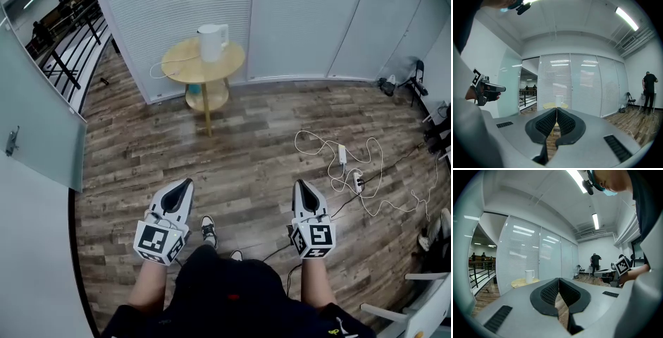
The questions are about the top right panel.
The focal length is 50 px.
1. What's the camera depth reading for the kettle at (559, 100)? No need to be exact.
Approximately 1.1 meters
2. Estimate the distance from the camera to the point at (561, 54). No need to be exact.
Approximately 1.7 meters
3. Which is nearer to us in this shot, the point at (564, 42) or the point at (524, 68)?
The point at (564, 42)
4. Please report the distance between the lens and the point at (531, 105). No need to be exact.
Approximately 2.9 meters
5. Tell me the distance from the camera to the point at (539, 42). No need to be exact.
Approximately 1.9 meters
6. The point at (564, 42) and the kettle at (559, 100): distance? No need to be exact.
Approximately 2.3 meters
